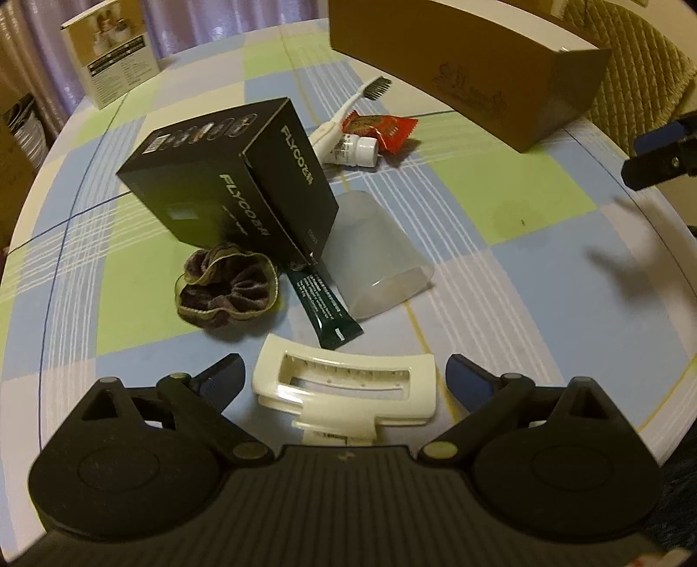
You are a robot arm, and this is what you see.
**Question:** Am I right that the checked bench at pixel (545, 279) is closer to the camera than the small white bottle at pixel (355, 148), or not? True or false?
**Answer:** true

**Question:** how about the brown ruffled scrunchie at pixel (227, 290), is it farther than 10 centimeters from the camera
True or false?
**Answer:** true

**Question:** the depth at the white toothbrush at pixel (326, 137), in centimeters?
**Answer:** It's about 25.1 centimeters away.

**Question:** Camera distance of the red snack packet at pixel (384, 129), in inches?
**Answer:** Depth: 10.4 inches.

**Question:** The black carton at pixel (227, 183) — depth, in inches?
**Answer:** Approximately 5.9 inches.

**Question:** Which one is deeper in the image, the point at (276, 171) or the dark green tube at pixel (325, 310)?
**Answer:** That would be the dark green tube at pixel (325, 310).

